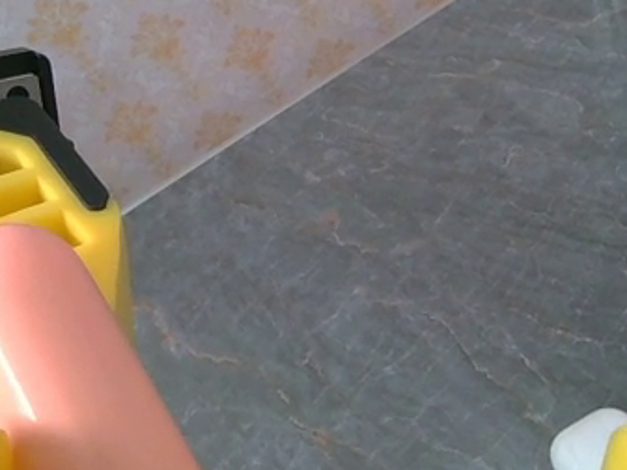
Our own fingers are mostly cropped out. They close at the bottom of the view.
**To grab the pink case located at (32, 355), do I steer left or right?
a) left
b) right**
a)

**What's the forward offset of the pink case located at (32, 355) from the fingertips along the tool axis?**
0.8 cm.

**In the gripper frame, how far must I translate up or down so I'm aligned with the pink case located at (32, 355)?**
Up: 1.0 cm.

